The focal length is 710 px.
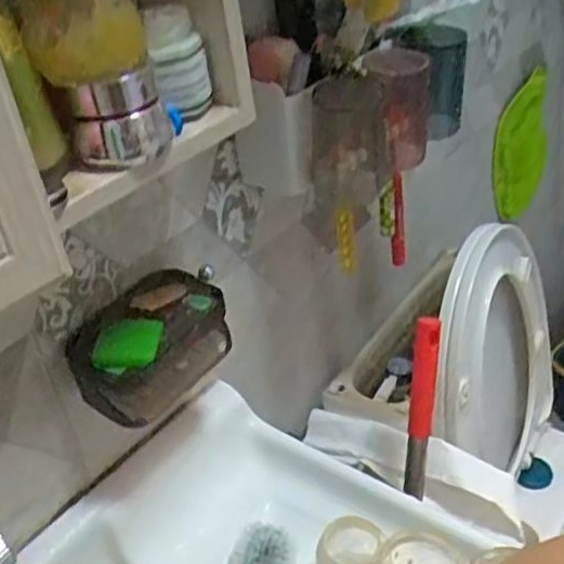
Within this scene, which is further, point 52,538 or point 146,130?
point 52,538

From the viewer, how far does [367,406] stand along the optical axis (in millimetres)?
917

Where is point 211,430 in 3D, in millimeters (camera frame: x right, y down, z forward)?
(-74, 157, 747)

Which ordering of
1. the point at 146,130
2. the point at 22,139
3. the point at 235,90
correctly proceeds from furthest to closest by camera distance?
the point at 235,90 > the point at 146,130 > the point at 22,139

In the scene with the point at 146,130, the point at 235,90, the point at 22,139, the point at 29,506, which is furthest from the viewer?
the point at 29,506

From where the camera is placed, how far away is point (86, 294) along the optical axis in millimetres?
596

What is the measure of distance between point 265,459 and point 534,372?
0.606m

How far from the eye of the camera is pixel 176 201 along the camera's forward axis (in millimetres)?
654

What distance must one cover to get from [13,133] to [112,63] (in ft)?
0.350

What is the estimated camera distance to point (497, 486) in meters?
0.784

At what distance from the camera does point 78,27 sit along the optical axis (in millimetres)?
415

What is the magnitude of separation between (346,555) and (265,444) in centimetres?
14.5

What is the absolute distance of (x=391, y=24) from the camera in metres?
0.704

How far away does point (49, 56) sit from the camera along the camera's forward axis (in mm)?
417

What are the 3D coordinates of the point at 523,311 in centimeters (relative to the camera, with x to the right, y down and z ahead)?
(36.1, 4.4, 106.1)

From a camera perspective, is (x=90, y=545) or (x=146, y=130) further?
(x=90, y=545)

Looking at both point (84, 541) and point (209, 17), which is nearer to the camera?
point (209, 17)

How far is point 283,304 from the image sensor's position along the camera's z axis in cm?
83.5

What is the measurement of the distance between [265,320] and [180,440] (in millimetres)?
166

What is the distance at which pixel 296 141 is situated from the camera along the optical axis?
0.649 metres

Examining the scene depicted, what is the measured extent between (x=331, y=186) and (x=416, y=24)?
0.621 ft

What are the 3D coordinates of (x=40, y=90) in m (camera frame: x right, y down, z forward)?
(-0.142, -0.113, 0.423)

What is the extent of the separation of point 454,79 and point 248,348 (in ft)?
1.229
